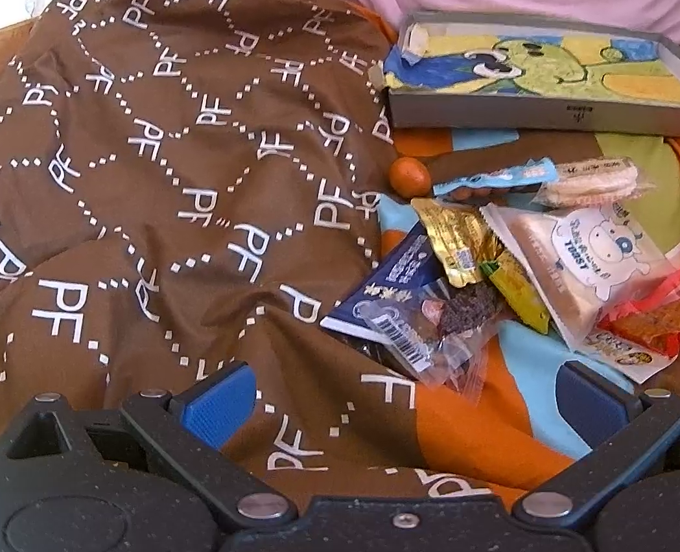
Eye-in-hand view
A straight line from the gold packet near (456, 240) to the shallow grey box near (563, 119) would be 189 millimeters long.
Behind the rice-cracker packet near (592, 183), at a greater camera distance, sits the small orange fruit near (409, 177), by 84 millimeters.
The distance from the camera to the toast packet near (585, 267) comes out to 277 millimeters.
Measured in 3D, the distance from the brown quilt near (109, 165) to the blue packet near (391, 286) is 222 millimeters.
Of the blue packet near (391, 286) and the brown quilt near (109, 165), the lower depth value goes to the blue packet.
